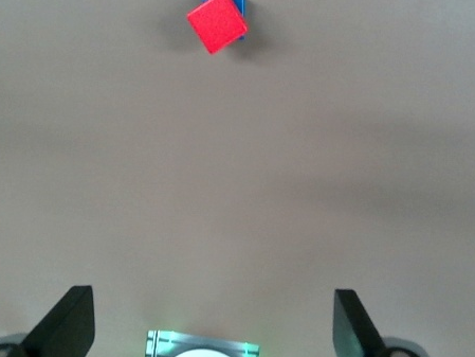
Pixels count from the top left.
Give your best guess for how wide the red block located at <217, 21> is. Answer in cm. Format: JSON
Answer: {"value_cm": 5.0}
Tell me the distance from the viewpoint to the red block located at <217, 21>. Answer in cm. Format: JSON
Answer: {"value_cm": 44.2}
